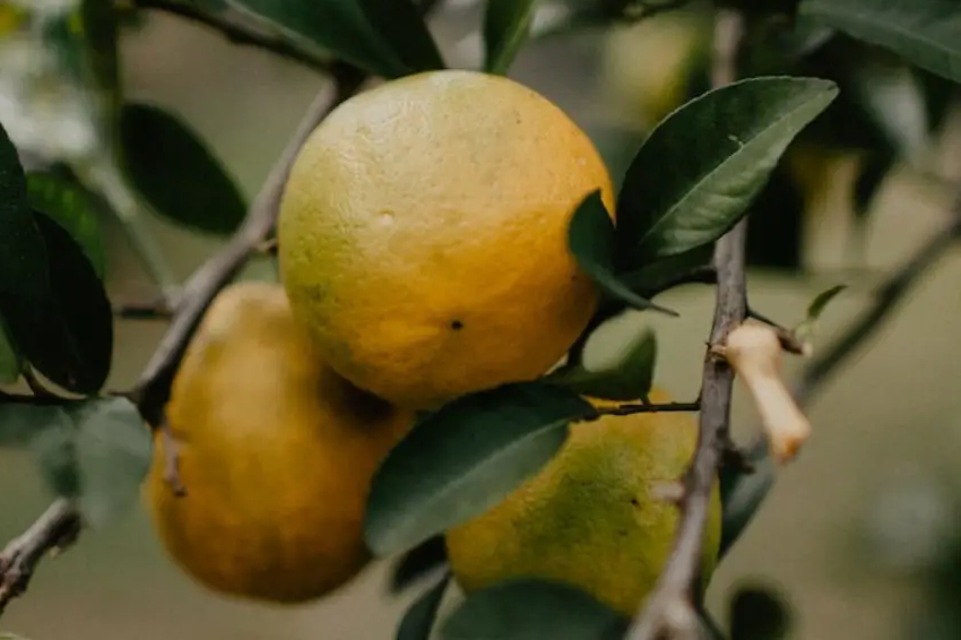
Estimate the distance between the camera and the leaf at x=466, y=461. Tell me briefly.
Maybe 36 centimetres.
